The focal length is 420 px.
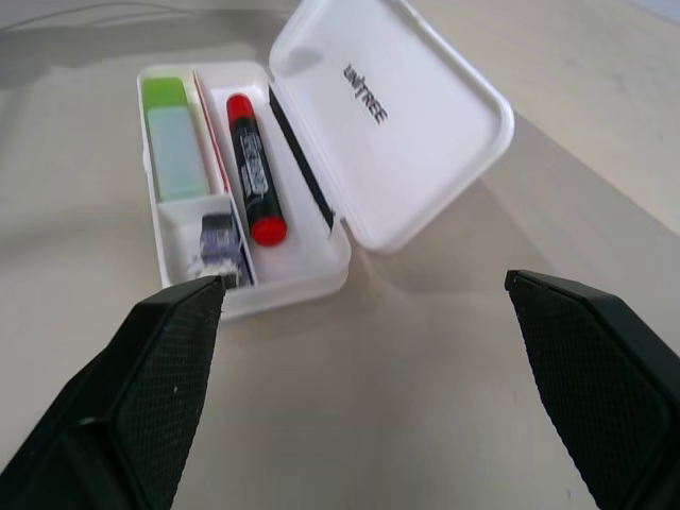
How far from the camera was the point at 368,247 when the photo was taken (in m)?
0.204

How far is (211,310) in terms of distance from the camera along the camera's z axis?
9.4cm

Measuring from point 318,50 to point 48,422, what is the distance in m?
0.268

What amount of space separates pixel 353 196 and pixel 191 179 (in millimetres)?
89

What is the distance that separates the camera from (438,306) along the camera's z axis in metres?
0.206

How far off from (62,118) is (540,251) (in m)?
0.313

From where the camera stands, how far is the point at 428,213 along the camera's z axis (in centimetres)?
18.1

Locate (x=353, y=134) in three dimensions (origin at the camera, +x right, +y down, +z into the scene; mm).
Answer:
(11, -66, 231)

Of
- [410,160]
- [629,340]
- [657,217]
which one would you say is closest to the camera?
[629,340]

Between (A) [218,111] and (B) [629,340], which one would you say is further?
(A) [218,111]

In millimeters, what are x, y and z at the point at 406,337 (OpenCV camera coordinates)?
(33, 38, 192)

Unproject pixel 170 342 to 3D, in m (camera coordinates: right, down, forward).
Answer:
(-0.027, 0.015, 0.070)

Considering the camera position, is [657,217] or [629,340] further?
[657,217]

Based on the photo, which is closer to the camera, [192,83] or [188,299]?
[188,299]

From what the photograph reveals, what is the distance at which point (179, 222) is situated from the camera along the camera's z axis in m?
0.220

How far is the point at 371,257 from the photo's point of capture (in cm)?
22.3

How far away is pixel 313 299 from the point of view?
20.3cm

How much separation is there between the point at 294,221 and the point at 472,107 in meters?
0.105

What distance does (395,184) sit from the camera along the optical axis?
200 mm

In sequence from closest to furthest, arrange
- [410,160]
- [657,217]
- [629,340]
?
[629,340], [410,160], [657,217]

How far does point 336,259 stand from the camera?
21.3cm

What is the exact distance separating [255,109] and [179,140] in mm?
68

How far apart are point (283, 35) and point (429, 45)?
13.2 centimetres
